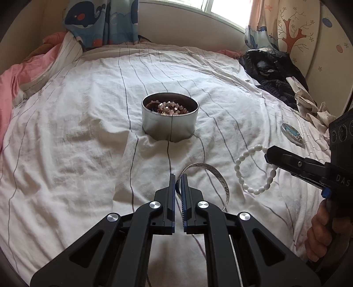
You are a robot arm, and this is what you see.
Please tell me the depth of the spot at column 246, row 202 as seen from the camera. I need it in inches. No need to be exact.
Its depth is about 6 in.

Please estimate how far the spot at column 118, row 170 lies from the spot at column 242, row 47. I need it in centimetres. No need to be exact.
Best guess: 157 cm.

